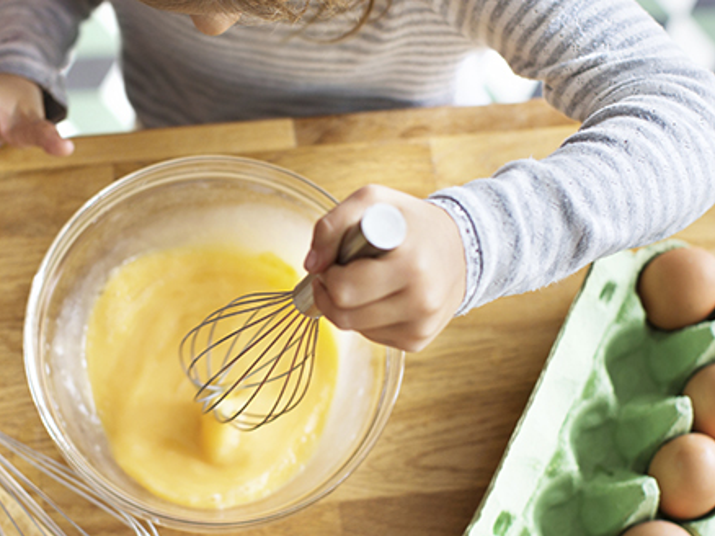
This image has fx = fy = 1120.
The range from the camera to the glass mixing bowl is twenty-four inches.
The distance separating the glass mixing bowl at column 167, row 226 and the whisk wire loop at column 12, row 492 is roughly six inches.
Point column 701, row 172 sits twenty-one inches from the camera.
